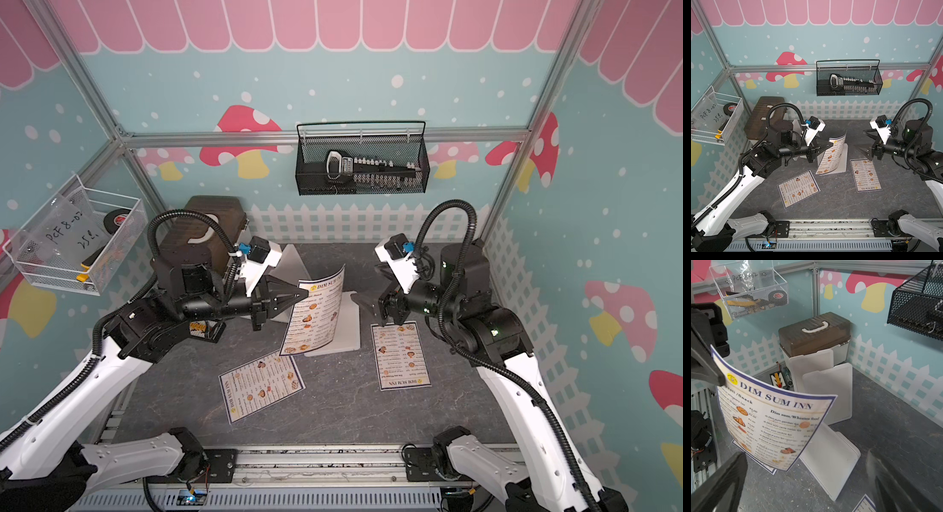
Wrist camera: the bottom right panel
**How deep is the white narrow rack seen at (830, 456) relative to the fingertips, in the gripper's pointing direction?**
Roughly 7.0 inches.

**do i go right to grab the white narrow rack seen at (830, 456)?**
Yep.

